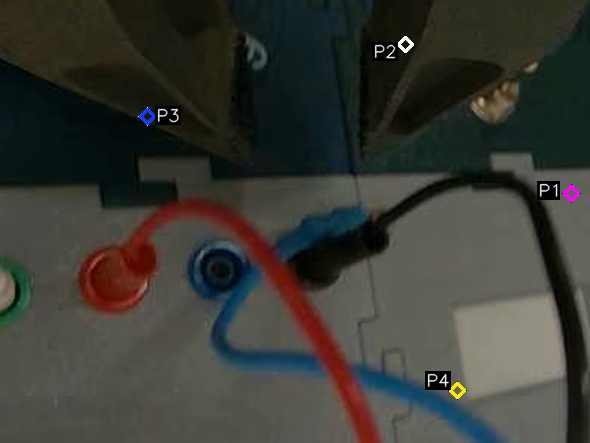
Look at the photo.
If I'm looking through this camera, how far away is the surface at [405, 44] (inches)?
3.3
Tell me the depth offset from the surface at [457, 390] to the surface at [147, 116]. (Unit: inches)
-2.0
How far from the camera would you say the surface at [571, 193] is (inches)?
7.6
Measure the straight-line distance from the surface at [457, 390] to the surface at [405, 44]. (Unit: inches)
4.2
